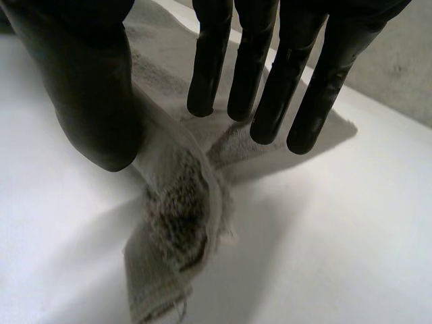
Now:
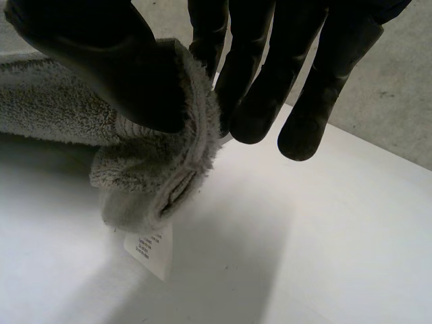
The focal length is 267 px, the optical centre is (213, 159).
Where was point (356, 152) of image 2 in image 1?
out of view
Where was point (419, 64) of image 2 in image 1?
out of view
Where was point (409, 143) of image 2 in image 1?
out of view
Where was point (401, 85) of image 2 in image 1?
out of view
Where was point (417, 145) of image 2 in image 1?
out of view
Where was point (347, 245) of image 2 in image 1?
out of view
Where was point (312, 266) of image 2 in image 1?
out of view
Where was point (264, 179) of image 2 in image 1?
[393, 192]
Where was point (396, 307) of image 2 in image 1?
out of view
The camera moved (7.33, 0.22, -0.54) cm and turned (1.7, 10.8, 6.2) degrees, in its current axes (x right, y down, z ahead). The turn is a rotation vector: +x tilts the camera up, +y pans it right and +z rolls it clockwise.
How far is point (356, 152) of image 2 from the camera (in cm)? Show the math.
In image 1: out of view, so can't triangulate
Estimated depth ≈ 51.1 cm
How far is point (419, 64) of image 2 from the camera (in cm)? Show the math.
In image 1: out of view, so can't triangulate
Estimated depth ≈ 53.2 cm
